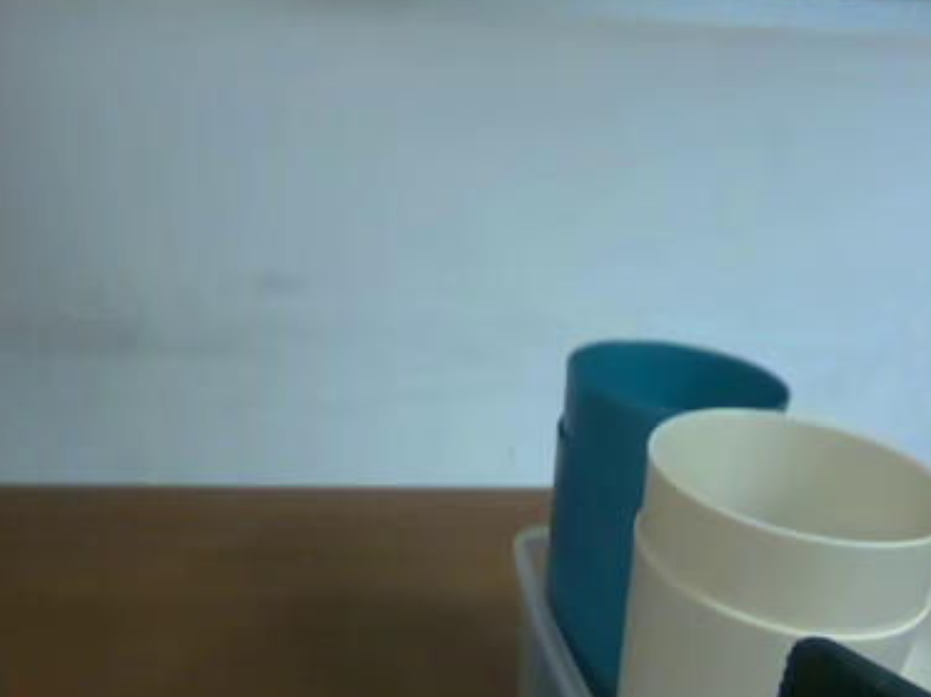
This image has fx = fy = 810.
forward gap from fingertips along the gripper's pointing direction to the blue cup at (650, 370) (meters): 0.278
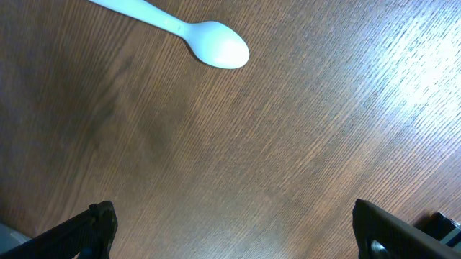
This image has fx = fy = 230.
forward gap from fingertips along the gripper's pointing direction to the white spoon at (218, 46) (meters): 0.128
